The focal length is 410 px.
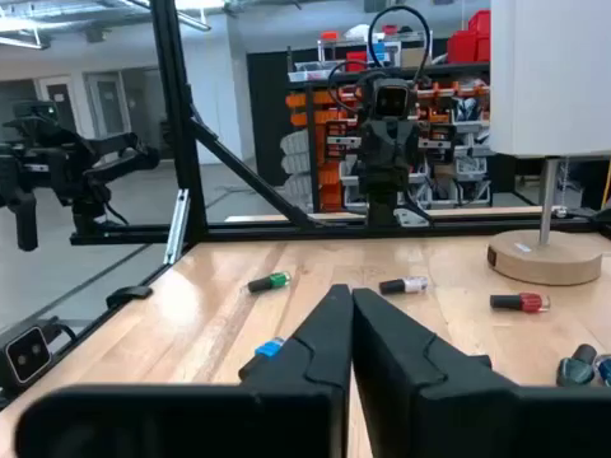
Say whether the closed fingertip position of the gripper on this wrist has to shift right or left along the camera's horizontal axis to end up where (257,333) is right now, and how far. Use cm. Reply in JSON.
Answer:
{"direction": "left", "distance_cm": 6.5}

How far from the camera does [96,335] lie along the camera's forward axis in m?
0.490

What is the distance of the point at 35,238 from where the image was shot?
720 mm

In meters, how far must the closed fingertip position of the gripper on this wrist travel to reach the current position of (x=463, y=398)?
0.065

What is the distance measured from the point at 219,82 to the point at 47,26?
1996mm

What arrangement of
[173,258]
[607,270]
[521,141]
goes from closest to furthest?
[521,141] → [607,270] → [173,258]

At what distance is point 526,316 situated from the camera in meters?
0.459

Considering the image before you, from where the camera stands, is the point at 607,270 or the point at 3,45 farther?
the point at 3,45

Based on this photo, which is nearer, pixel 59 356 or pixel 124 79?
pixel 59 356

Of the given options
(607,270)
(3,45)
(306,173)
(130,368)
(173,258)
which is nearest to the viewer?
(130,368)

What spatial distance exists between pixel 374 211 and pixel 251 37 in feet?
15.674

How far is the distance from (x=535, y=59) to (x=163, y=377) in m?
0.529

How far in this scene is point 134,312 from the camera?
53.8 centimetres

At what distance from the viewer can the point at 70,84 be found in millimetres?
4845

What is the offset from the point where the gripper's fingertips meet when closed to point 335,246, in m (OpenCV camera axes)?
(0.042, 0.012, 0.626)

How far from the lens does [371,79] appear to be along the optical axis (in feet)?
2.026

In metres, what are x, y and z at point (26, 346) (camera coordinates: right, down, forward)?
(-0.274, 0.115, 0.401)

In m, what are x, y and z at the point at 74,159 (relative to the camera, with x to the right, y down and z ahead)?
(-0.430, -0.129, 0.763)

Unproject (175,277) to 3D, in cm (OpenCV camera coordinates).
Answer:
(-20.4, 7.7, 64.4)

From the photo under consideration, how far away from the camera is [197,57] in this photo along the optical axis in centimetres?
500.5

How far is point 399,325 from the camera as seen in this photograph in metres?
0.079

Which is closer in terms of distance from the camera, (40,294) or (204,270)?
(204,270)

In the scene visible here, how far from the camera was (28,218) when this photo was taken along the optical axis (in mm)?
691

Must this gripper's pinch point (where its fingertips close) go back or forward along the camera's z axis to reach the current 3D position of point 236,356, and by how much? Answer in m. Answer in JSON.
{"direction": "forward", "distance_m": 0.318}

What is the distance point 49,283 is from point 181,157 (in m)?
2.651

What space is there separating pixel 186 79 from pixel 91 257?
3042 mm

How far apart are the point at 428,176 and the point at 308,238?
173.3cm
